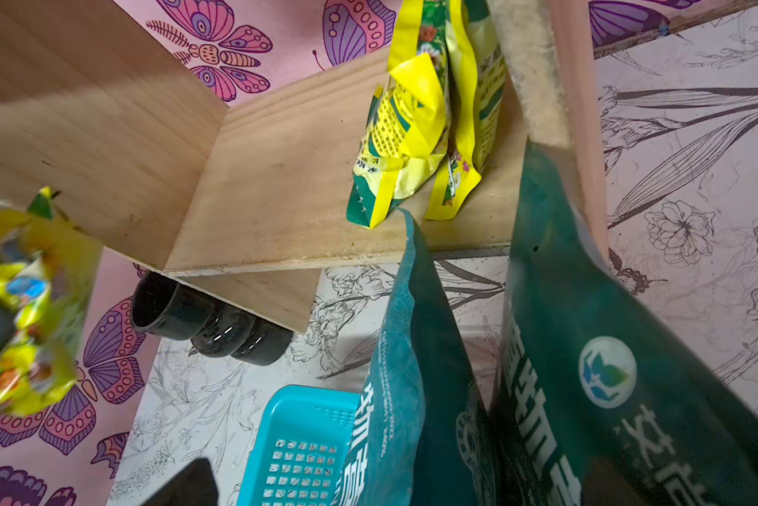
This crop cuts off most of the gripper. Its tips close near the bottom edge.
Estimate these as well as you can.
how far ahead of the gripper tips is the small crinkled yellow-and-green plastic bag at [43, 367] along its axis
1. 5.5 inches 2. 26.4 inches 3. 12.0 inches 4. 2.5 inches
4
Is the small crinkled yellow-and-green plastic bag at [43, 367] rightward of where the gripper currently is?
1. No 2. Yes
1
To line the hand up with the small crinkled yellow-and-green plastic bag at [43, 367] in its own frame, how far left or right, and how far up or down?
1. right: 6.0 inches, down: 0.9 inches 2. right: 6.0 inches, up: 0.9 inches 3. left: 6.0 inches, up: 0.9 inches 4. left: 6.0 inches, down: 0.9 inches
4
